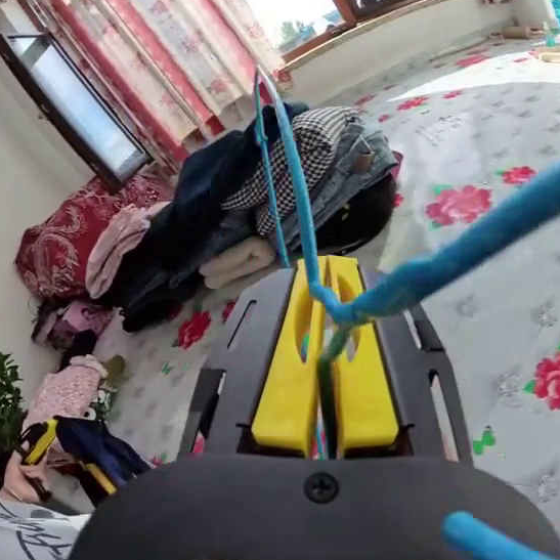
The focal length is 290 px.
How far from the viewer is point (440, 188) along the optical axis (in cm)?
56.3

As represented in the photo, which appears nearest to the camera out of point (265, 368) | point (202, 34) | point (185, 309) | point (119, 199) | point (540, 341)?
point (265, 368)

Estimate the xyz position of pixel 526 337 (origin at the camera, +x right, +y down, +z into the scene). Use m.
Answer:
(0.322, 0.082, 0.286)

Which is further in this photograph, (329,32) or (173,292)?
(329,32)

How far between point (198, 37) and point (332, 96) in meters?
0.866

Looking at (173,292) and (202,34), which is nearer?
(173,292)

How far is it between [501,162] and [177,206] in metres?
0.760

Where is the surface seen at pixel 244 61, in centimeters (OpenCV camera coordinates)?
(-23.6, -122.9, 134.7)

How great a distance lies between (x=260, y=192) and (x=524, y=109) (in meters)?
0.807

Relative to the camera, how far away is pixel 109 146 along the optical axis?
5.417ft

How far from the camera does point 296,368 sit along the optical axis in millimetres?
76

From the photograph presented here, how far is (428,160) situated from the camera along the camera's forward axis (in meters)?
0.656

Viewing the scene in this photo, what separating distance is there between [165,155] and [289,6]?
1.248 metres

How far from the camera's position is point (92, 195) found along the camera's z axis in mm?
1506

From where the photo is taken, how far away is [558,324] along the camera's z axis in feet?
0.860

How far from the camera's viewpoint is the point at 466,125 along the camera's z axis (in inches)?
25.82

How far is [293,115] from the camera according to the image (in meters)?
0.494

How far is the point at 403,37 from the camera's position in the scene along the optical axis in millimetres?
1165

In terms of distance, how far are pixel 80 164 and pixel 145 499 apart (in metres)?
2.463

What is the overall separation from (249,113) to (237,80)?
0.692ft

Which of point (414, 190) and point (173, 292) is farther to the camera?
point (173, 292)

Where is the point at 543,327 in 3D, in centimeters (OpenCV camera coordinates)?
(34.6, 6.9, 27.6)

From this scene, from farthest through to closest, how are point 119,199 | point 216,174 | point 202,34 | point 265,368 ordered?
point 119,199 > point 202,34 > point 216,174 > point 265,368
